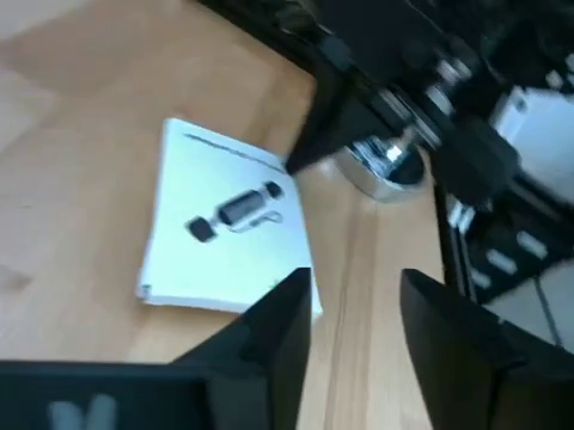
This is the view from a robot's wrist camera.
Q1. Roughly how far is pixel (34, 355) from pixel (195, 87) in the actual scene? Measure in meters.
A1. approximately 0.210 metres

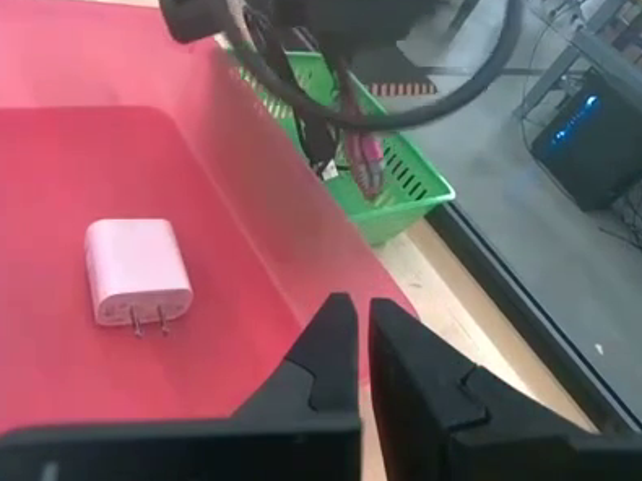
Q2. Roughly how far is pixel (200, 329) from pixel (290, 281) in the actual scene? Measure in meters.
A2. approximately 0.060 metres

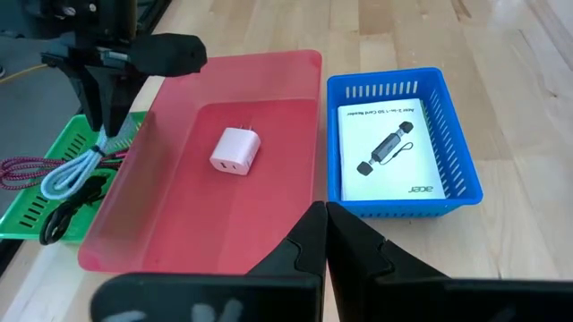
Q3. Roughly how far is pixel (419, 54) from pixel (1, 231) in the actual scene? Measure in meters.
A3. approximately 0.509 metres

